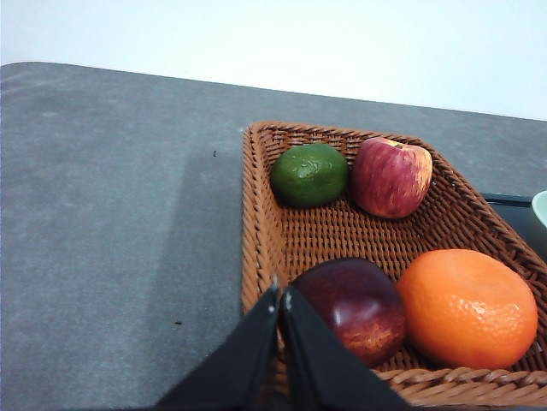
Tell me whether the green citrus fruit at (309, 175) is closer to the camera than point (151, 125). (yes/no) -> Yes
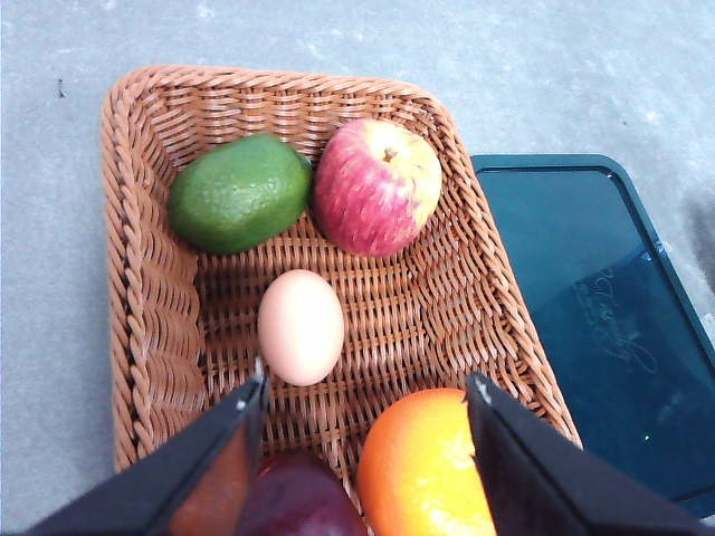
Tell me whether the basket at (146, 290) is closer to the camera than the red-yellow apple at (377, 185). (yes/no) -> Yes
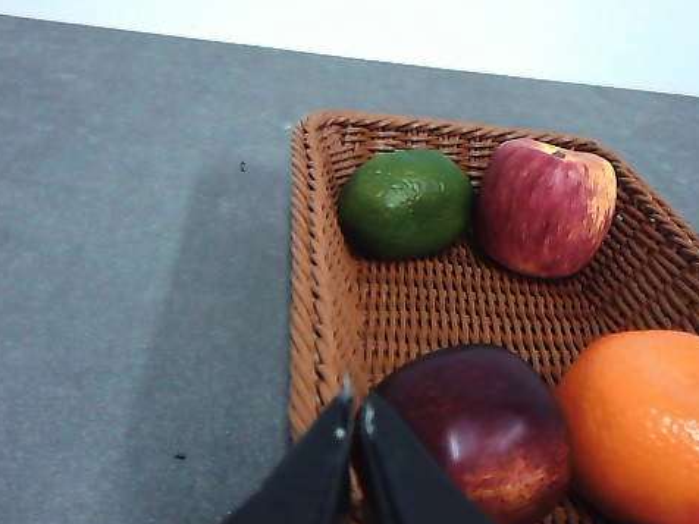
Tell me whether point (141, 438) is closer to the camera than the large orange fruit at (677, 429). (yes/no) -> No
